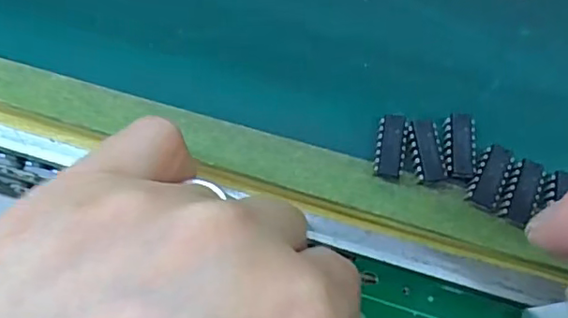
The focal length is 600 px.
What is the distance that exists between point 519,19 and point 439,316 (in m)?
0.101

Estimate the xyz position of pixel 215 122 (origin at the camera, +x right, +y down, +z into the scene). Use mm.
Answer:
(-21, -11, 181)

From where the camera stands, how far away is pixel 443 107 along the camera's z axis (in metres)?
0.185

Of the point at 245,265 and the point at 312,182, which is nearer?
the point at 245,265

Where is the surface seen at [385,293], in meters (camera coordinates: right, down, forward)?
(0.030, 0.040, 0.178)

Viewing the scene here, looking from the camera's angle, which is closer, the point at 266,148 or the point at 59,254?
the point at 59,254

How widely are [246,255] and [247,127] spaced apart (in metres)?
0.081

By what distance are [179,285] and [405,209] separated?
0.291ft

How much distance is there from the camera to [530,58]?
19.5 cm

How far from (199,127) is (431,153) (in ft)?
0.223

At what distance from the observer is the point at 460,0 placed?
7.99 inches

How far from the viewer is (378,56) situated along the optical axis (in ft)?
0.635

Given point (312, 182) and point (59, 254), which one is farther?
point (312, 182)

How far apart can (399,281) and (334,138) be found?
0.154ft

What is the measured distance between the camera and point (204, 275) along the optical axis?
0.331 ft

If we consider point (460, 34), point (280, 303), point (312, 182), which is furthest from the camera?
point (460, 34)

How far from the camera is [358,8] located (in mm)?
202

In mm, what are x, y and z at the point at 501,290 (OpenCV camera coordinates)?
(61, 37, 170)

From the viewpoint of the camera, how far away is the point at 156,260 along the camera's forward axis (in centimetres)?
10.1

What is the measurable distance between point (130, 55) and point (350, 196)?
83mm

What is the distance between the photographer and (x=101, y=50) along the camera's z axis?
0.628ft

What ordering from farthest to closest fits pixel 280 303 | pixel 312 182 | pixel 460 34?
pixel 460 34 > pixel 312 182 > pixel 280 303

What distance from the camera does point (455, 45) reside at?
0.196m
